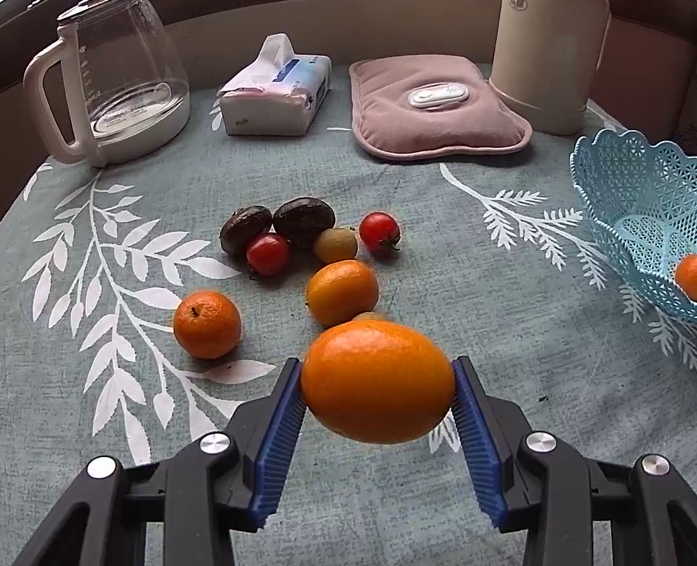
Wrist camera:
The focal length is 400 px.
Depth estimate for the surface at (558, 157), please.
I'd say 0.337m.

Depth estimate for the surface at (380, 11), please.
I'd say 0.489m.

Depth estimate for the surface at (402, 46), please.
I'd say 0.532m.

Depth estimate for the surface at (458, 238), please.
I'd say 0.272m.

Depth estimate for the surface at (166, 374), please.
I'd say 0.215m.

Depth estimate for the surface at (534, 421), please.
I'd say 0.182m.

